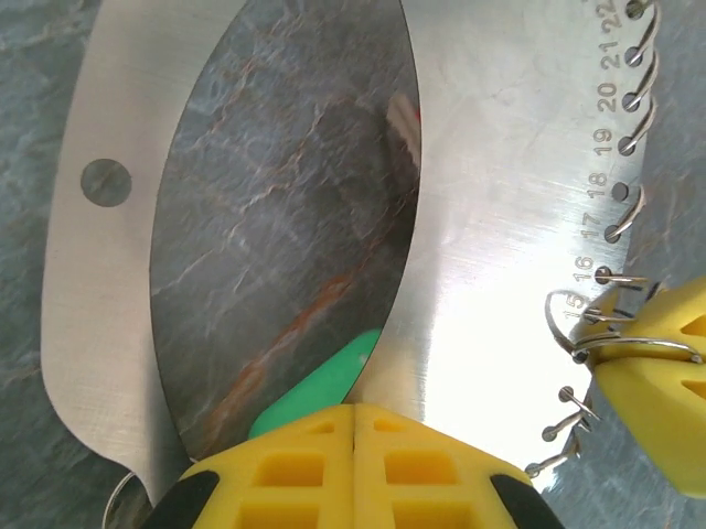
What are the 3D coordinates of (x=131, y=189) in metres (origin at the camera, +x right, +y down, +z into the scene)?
(-0.048, -0.017, 0.096)

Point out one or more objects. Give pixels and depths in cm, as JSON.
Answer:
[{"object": "green key", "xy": [314, 385], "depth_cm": 11.0}]

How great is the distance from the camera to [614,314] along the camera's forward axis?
99 mm

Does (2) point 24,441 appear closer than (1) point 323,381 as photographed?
Yes

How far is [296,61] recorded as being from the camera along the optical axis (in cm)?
12.0

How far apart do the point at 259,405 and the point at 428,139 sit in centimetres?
7.5

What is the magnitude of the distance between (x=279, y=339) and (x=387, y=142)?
0.07 m

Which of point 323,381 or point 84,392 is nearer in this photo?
point 84,392

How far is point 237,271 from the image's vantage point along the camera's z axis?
0.353ft

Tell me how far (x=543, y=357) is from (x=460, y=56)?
6.9cm

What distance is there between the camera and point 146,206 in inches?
3.84

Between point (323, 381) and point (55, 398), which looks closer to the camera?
point (55, 398)

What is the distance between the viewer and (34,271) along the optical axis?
8.6 cm

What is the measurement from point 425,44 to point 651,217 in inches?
7.64

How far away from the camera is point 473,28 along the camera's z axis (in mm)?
92

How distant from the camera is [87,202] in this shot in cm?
9.2

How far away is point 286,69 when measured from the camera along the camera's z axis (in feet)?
0.39

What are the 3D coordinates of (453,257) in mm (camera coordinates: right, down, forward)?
(23, -2, 94)
